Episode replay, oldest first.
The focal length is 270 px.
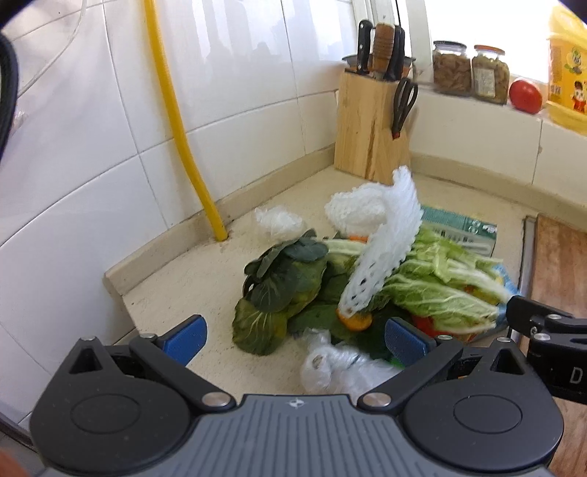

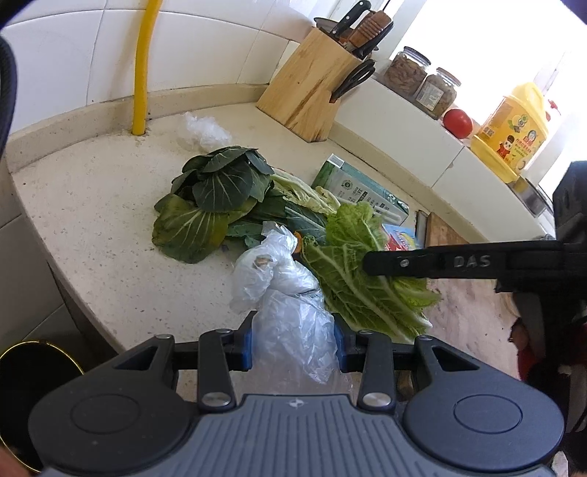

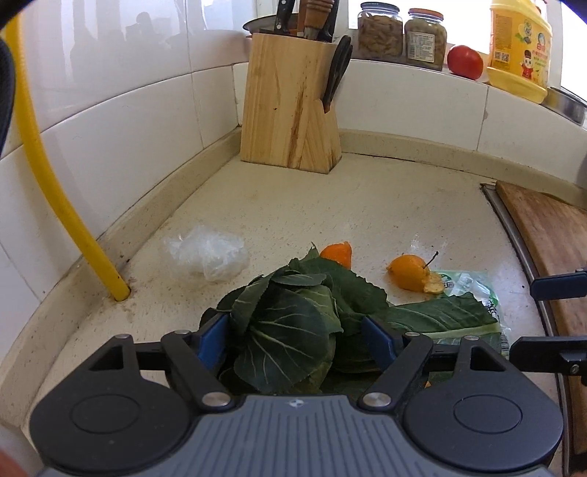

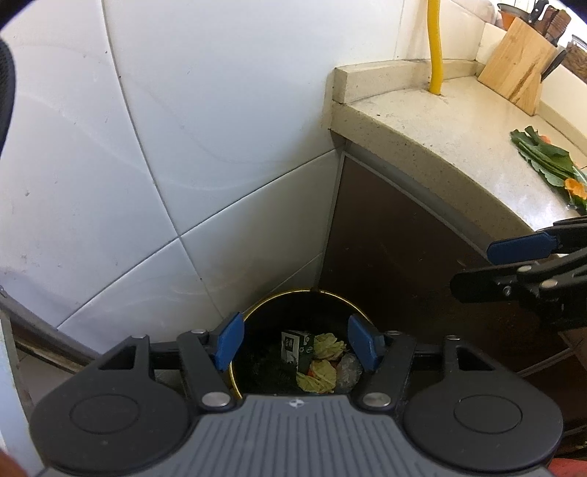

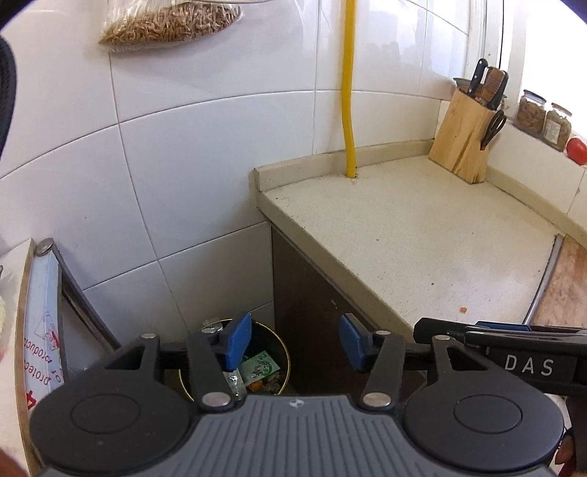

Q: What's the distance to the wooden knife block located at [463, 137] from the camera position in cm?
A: about 52.7cm
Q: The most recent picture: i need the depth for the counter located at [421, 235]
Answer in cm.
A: about 39.5cm
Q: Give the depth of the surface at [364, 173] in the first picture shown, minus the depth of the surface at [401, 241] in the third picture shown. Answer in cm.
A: 23.5cm
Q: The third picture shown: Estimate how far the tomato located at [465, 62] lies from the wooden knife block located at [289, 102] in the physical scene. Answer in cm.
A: about 32.4cm
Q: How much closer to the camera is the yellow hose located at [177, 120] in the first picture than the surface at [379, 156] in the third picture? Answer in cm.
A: 12.2cm
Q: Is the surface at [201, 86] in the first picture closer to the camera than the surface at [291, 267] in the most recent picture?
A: yep
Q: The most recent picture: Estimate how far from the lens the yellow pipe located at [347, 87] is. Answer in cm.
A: about 43.5cm
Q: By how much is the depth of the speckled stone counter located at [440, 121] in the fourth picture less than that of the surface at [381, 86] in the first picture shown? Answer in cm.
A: 10.5cm
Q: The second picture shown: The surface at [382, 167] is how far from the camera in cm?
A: about 55.2cm
